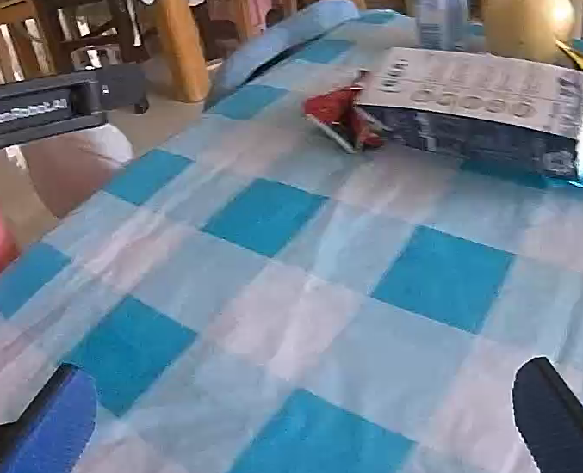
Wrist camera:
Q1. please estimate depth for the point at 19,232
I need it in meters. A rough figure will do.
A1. Roughly 1.23 m from the viewpoint.

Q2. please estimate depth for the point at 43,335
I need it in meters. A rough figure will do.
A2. Roughly 0.26 m from the viewpoint.

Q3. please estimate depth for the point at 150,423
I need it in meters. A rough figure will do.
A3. Roughly 0.21 m from the viewpoint.

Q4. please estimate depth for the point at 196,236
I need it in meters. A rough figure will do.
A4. Roughly 0.30 m from the viewpoint.

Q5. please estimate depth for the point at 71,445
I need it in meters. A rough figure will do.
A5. Roughly 0.10 m from the viewpoint.

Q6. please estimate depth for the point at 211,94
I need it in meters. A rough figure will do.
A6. Roughly 0.49 m from the viewpoint.

